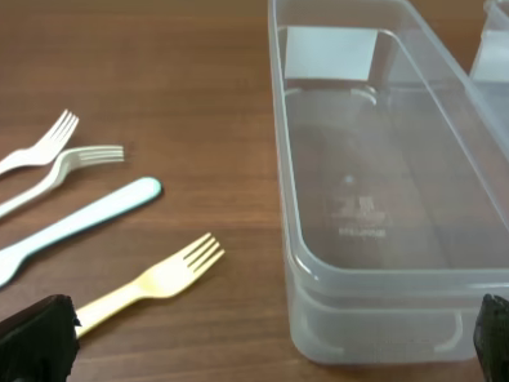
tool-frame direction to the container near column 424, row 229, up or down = down
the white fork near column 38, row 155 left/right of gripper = left
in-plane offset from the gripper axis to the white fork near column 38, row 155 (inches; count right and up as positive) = (-7.8, -2.7)
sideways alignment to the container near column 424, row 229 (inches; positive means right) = 4.3
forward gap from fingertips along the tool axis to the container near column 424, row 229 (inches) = 7.4
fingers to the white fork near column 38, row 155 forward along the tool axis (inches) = 9.4
